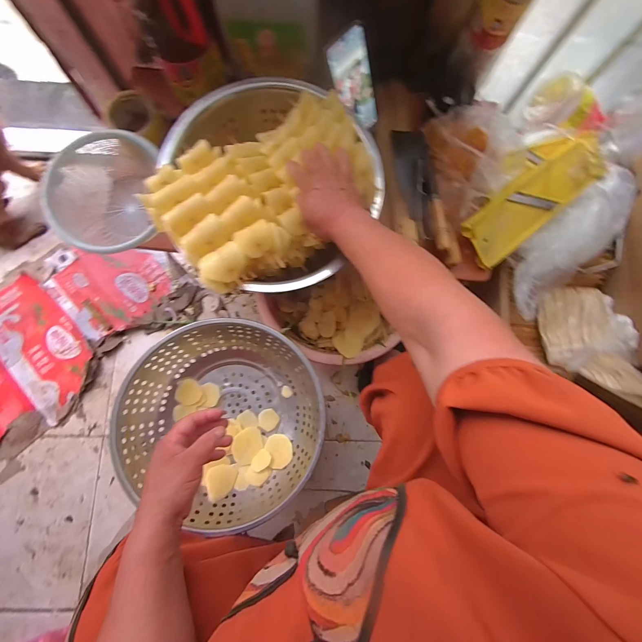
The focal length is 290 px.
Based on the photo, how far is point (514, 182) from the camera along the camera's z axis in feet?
1.79

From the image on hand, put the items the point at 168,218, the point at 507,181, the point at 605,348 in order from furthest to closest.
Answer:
the point at 605,348 → the point at 507,181 → the point at 168,218

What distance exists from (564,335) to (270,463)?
2.227 feet

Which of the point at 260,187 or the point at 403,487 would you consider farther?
the point at 260,187

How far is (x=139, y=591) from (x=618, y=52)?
1.14m

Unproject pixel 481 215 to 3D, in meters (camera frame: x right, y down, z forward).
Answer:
(0.299, -0.195, 0.540)

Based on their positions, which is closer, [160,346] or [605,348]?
[160,346]

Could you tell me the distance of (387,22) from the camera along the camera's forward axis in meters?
0.58

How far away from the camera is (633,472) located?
15.0 centimetres

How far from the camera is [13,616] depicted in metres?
0.66

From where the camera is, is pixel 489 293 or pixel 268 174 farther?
pixel 489 293

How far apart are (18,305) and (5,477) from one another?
0.43 meters

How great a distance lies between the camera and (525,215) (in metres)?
0.57

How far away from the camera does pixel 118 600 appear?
0.28m

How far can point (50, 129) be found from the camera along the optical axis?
0.93 meters

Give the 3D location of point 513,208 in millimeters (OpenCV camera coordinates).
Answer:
(369, -216, 558)

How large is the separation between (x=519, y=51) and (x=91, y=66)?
88.9 centimetres

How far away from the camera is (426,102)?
594 mm

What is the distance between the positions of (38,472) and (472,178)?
1.19 meters

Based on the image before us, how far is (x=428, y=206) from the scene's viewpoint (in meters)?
0.54

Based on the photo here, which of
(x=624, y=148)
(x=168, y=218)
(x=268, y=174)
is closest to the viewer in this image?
(x=168, y=218)

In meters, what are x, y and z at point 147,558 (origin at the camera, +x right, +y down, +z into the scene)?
(-0.173, 0.237, 0.289)

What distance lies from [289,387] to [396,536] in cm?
37.1
